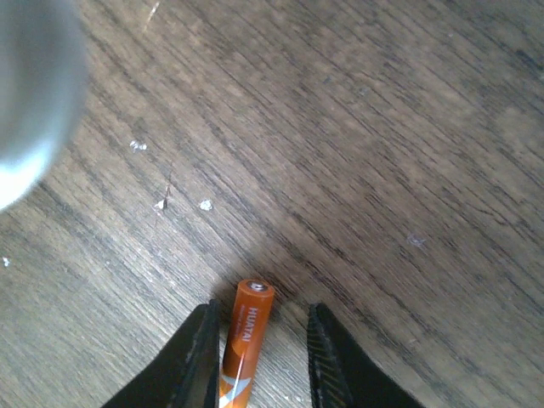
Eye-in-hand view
range to pixel column 471, row 309	90 mm
pixel column 57, row 376 compared to pixel column 286, row 80, nearer	Pixel column 286, row 80
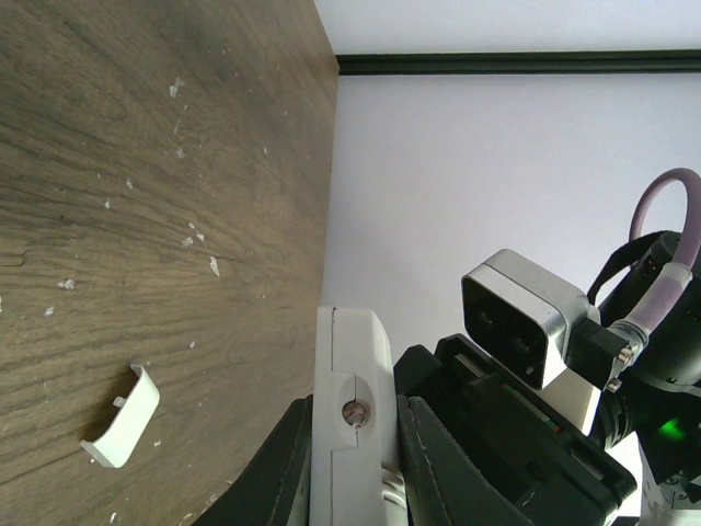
range to pixel column 679, row 243	178 mm
pixel column 252, row 442 compared to pixel column 402, row 226, nearer	Pixel column 252, row 442
